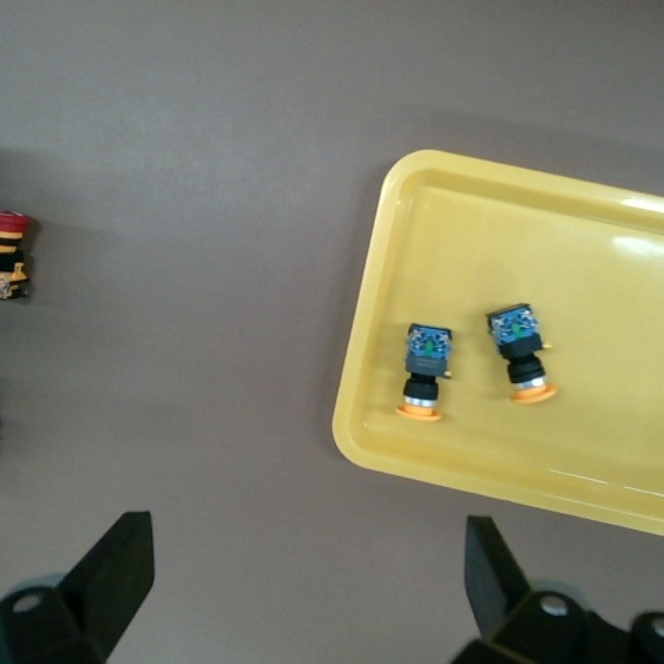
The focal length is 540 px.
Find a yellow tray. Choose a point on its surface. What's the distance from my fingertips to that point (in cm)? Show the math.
Where the fingertips would meet: at (315, 529), depth ≈ 16.4 cm
Yellow tray: at (375, 289), depth ≈ 43.3 cm
Ahead = object depth - fingertip depth = 43.3 - 16.4 = 26.9 cm
Right of the fingertips ≈ 3.1 cm
Down from the fingertips ≈ -9.6 cm
Straight-line distance = √(ahead² + right² + down²) = √(26.9² + 3.1² + (-9.6)²) = 28.7 cm
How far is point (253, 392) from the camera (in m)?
0.481
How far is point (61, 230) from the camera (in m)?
0.476
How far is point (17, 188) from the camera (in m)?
0.475
